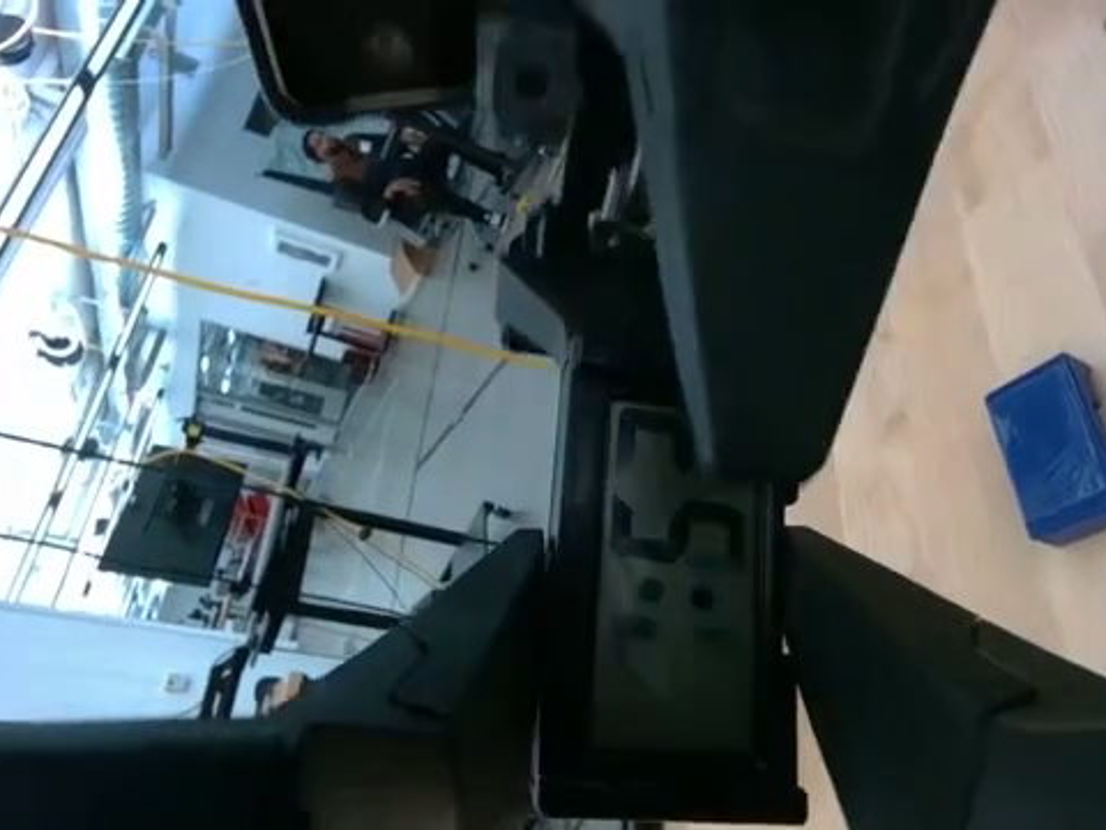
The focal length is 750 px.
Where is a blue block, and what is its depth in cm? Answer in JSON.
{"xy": [1067, 448], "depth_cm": 25.7}
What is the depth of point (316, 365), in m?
5.213
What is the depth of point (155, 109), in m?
4.787
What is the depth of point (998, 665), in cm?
6.4
